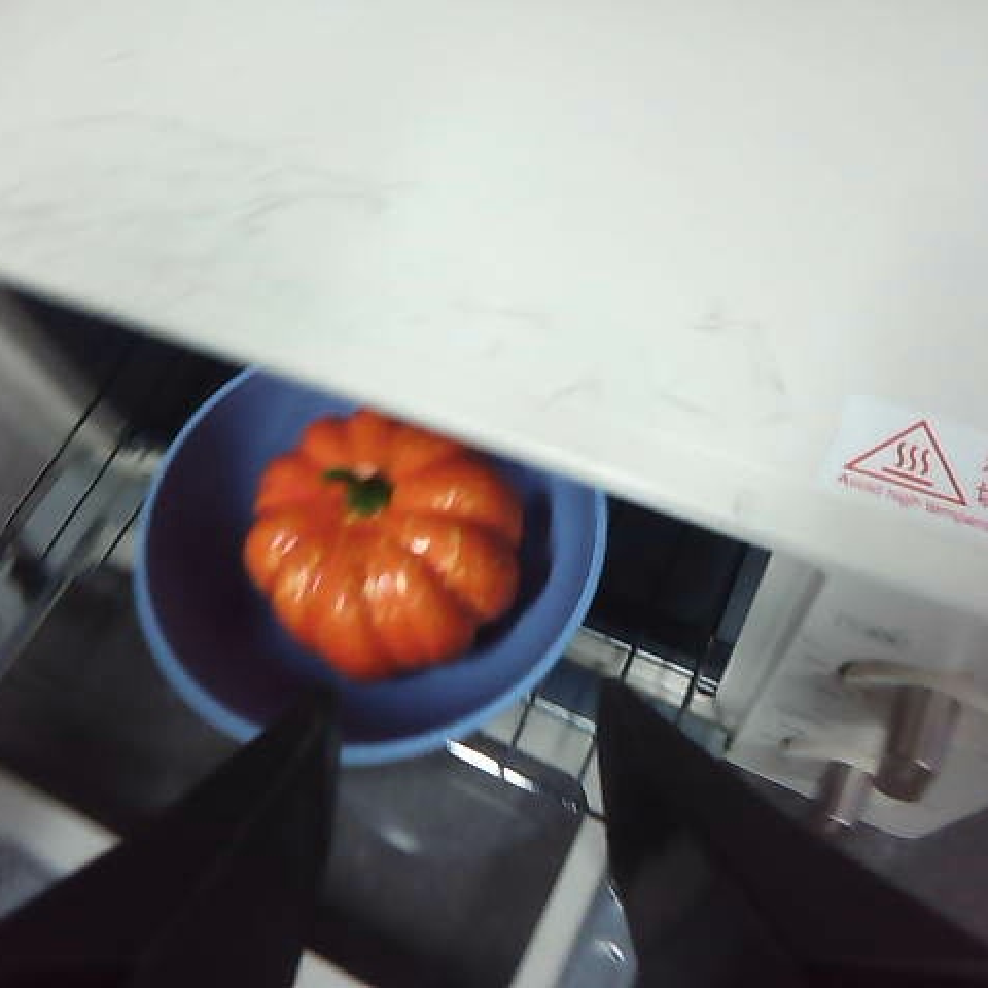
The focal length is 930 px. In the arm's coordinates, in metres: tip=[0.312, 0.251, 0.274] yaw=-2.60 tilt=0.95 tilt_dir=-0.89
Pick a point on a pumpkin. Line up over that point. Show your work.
Pumpkin: pixel (387, 538)
Spot straight below the gripper: (581, 924)
Offset right in the image ≈ -0.039 m
Offset up in the image ≈ 0.083 m
Image right, in the arm's axes = (cos(yaw), sin(yaw)) = (cos(-2.60), sin(-2.60)) = (-0.857, -0.516)
Image up, in the arm's axes = (-sin(yaw), cos(yaw)) = (0.516, -0.857)
Move = offset right * image right + offset up * image up = -0.039 * (-0.857, -0.516) + 0.083 * (0.516, -0.857) = (0.076, -0.051) m
Goal = tip + move = (0.312, 0.251) + (0.076, -0.051) = (0.388, 0.200) m
Length of the move = sqrt(0.076^2 + (-0.051)^2) = 0.092 m
Lined up before the move (within 0.02 m)? 0.092 >= 0.02, so no
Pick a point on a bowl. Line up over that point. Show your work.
Bowl: pixel (198, 620)
Spot straight below the gripper: (581, 924)
Offset right in the image ≈ -0.098 m
Offset up in the image ≈ 0.070 m
Image right, in the arm's axes = (cos(yaw), sin(yaw)) = (cos(-2.60), sin(-2.60)) = (-0.857, -0.516)
Image up, in the arm's axes = (-sin(yaw), cos(yaw)) = (0.516, -0.857)
Move = offset right * image right + offset up * image up = -0.098 * (-0.857, -0.516) + 0.070 * (0.516, -0.857) = (0.120, -0.009) m
Goal = tip + move = (0.312, 0.251) + (0.120, -0.009) = (0.432, 0.242) m
Length of the move = sqrt(0.120^2 + (-0.009)^2) = 0.120 m
Lined up before the move (within 0.02 m)? 0.120 >= 0.02, so no
